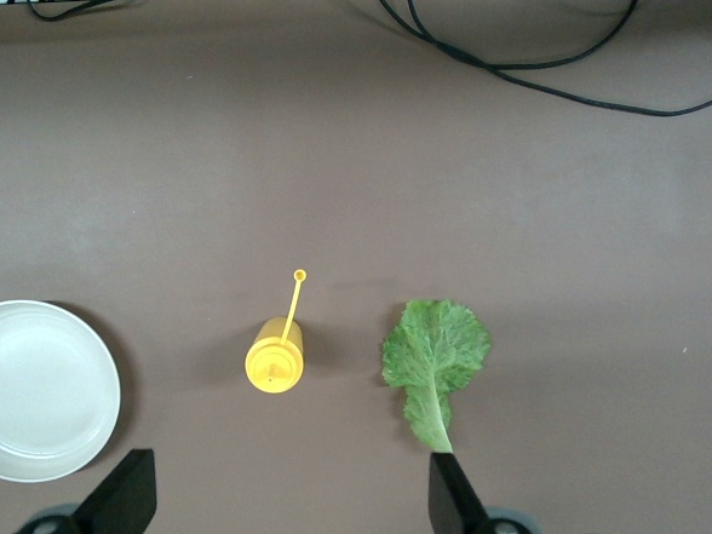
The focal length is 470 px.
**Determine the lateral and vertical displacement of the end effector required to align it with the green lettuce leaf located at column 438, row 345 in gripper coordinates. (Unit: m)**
Right by 0.136 m, down by 0.039 m

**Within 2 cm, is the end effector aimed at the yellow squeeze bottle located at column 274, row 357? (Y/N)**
N

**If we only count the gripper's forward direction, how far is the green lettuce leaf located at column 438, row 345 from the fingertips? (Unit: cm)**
34.8 cm

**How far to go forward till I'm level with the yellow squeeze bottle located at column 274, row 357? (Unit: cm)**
21.0 cm

